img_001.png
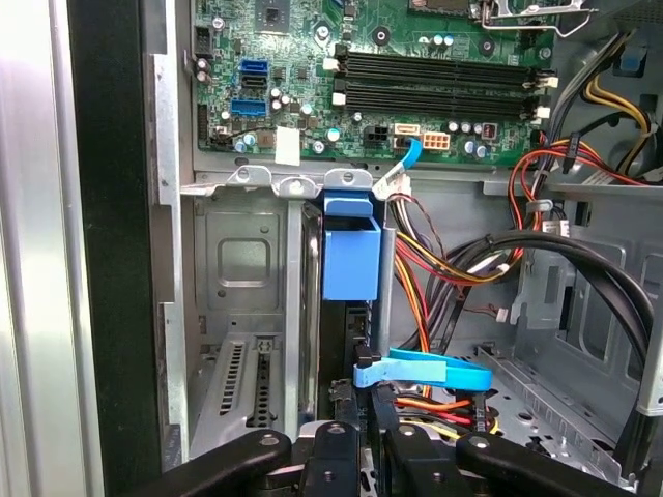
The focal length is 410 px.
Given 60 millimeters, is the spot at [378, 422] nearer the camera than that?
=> No.
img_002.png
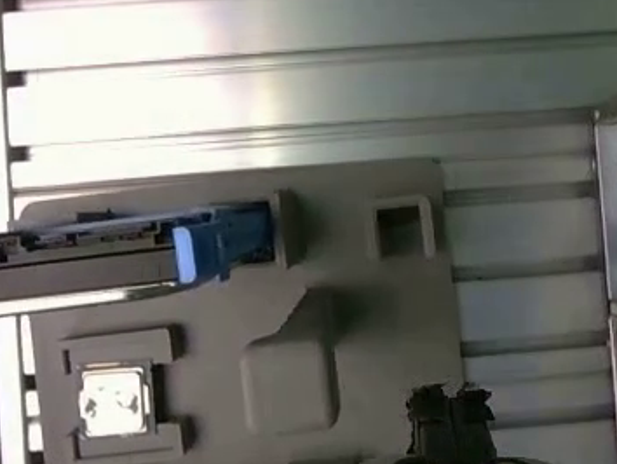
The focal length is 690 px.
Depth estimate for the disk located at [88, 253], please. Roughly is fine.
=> 218 millimeters.
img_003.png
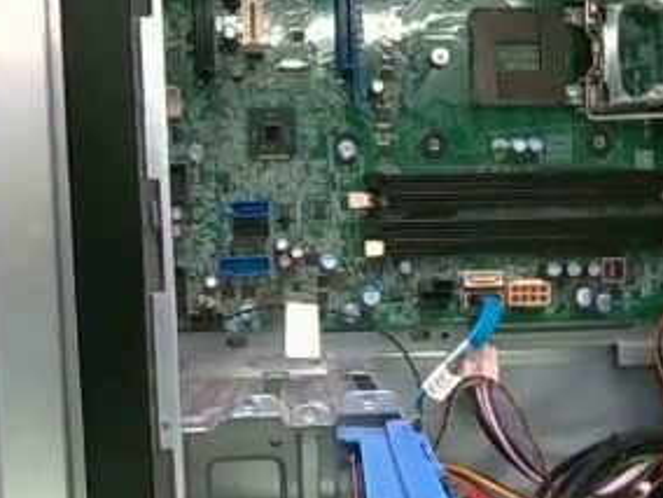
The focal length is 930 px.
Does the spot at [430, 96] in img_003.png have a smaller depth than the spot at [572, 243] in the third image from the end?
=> No.
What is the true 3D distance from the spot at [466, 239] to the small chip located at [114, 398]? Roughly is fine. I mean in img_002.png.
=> 192 millimeters.
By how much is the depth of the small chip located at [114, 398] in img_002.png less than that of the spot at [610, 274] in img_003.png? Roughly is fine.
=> 54 millimeters.
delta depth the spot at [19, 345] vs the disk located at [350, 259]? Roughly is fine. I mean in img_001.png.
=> 143 millimeters.
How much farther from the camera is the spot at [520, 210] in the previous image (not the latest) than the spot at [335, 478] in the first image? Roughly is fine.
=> 265 millimeters.
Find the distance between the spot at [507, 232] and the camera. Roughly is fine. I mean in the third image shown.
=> 412 millimeters.
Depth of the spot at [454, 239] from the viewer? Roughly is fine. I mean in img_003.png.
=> 412 millimeters.
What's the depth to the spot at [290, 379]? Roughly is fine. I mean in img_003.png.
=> 373 millimeters.
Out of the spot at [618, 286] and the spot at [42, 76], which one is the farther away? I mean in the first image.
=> The spot at [42, 76].
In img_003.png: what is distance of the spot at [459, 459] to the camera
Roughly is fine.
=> 424 millimeters.
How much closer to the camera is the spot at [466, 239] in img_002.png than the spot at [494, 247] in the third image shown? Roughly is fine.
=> 56 millimeters.
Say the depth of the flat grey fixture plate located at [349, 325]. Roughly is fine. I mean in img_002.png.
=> 359 millimeters.
